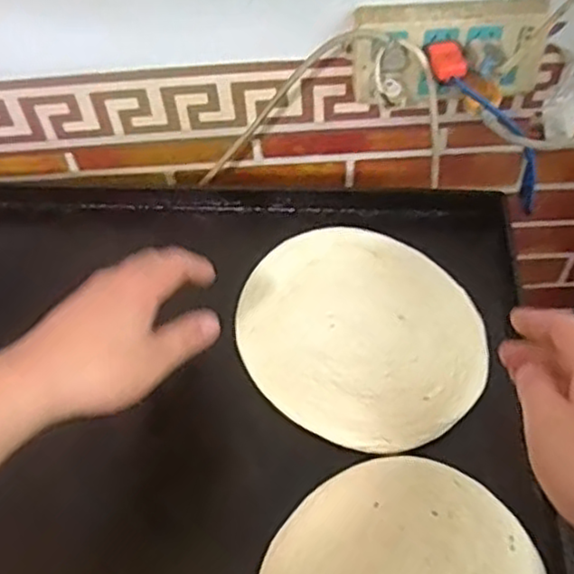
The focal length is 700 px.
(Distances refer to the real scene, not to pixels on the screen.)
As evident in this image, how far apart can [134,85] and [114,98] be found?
0.030m

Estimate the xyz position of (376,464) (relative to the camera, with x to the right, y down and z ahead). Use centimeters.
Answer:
(6.6, 13.0, 51.9)

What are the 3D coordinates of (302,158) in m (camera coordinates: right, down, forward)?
(0.018, -0.153, 0.828)

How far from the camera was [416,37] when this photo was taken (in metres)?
0.652

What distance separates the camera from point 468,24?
64.2cm

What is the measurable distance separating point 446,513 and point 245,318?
0.758 ft

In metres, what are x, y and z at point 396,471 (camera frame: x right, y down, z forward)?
(0.080, 0.134, 0.512)

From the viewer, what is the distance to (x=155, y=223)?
0.712 metres

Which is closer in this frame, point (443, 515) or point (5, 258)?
point (443, 515)

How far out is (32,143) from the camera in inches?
31.02

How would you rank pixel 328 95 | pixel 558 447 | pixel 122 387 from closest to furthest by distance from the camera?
1. pixel 558 447
2. pixel 122 387
3. pixel 328 95

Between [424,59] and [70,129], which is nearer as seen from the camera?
[424,59]

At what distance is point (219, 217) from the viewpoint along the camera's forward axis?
0.700 meters

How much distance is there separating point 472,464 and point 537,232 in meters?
0.522

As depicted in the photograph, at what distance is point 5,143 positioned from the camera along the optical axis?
79.0 cm

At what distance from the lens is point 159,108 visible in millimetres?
762

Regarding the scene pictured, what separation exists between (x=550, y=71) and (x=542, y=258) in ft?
1.114

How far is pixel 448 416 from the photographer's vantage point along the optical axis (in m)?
0.537

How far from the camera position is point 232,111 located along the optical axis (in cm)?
76.7

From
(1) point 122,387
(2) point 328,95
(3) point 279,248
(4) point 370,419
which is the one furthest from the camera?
(2) point 328,95

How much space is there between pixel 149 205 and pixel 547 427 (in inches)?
18.83

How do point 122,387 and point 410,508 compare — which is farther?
point 410,508

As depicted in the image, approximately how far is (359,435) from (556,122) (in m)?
0.369
